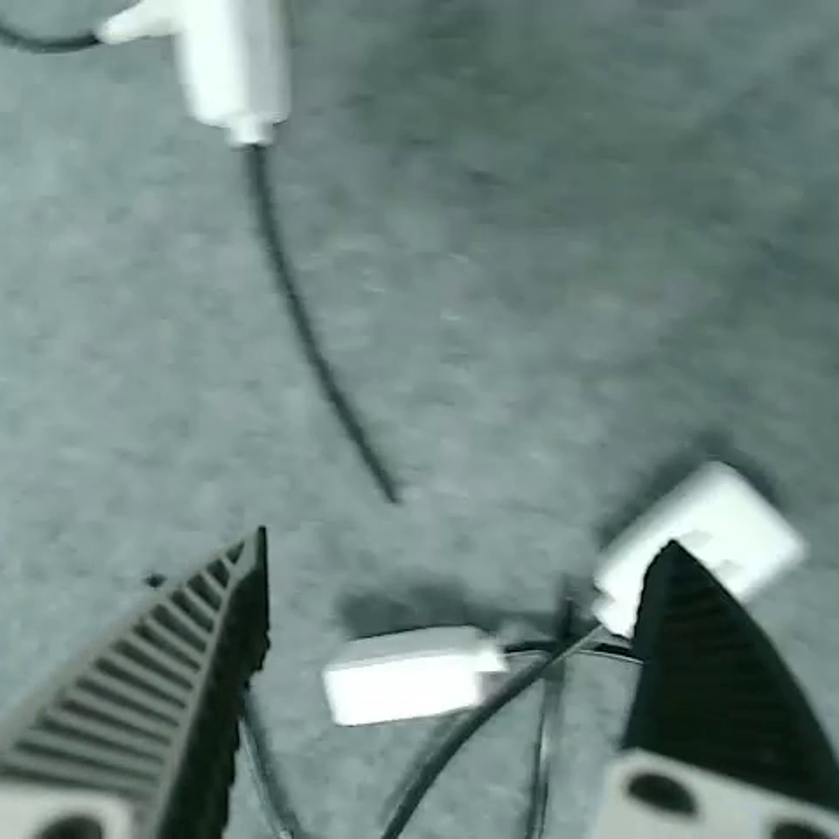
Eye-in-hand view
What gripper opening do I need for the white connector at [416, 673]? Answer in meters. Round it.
0.03 meters.

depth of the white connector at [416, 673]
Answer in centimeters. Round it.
26 centimeters.

